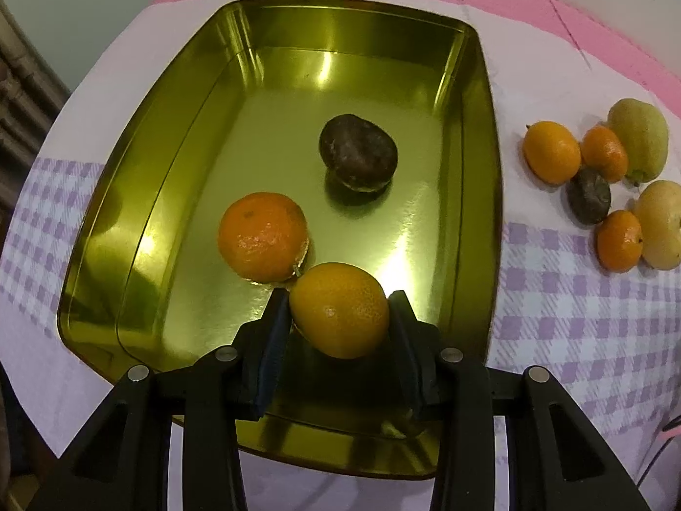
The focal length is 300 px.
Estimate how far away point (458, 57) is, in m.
0.18
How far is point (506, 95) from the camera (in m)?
0.18
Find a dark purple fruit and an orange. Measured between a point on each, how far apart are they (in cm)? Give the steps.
Dark purple fruit: at (361, 155), depth ~ 13.2 cm
Orange: at (263, 235), depth ~ 11.5 cm
Offset across the image ~ 5.2 cm
Depth offset = 13.2 - 11.5 = 1.7 cm
Distance = sqrt(offset across the image**2 + depth offset**2) = sqrt(5.2**2 + 1.7**2) = 5.5 cm
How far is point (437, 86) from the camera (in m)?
0.19
